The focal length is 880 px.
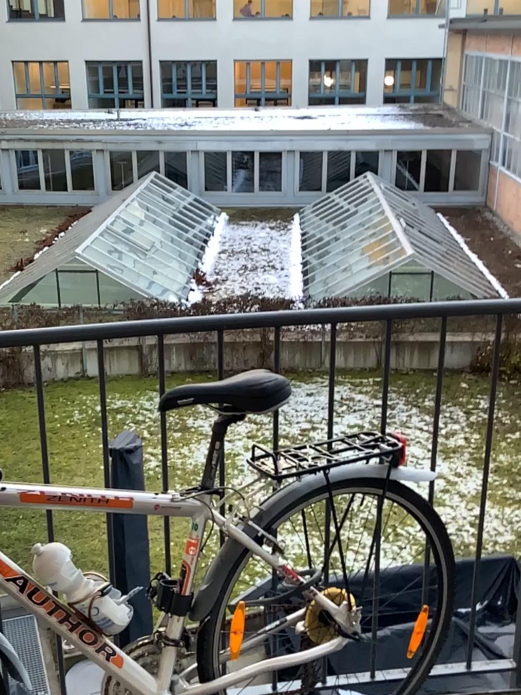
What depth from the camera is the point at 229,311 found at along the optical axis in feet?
6.09

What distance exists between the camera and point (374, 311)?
191 centimetres

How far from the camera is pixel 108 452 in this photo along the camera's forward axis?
1.69m

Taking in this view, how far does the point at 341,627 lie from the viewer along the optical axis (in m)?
2.05

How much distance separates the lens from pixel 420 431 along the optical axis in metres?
2.02

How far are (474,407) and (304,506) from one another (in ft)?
1.55

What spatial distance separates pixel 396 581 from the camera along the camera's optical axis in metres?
2.14

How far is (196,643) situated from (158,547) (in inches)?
10.1

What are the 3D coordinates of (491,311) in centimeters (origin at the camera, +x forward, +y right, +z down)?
(197, 51, -8)

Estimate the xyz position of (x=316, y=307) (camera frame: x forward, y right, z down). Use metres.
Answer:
(1.91, 0.12, -0.09)

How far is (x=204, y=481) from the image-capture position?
1.77m

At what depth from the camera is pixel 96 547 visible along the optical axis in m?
1.70

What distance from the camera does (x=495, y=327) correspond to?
2.00m

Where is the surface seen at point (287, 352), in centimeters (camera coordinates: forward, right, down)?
(192, 6, 1)
